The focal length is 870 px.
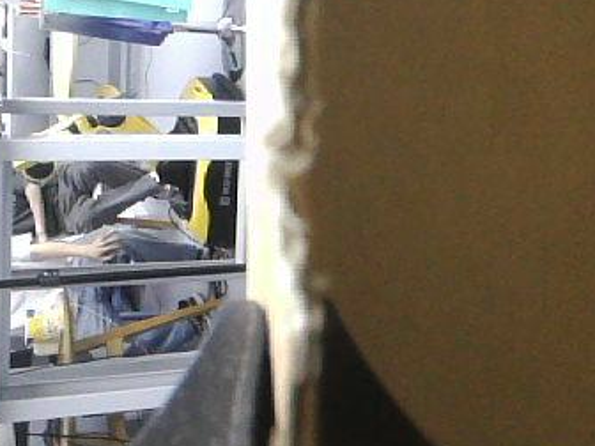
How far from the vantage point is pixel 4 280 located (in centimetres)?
156.1

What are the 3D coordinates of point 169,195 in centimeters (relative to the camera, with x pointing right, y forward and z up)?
(-49.4, 336.2, 10.6)

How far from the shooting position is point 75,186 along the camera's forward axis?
3.416m

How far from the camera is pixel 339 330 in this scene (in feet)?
0.349

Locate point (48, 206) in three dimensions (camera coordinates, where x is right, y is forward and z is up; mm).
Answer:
(-971, 3415, 67)

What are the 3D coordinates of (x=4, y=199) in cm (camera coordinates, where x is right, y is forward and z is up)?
(-52.9, 157.7, 4.4)

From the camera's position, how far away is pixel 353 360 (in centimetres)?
9.9

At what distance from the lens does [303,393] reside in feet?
0.308

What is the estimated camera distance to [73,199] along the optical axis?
3427 mm

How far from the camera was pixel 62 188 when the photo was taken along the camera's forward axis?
341.7cm

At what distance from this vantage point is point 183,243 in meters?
3.141

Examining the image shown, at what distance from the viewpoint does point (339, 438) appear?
84 mm
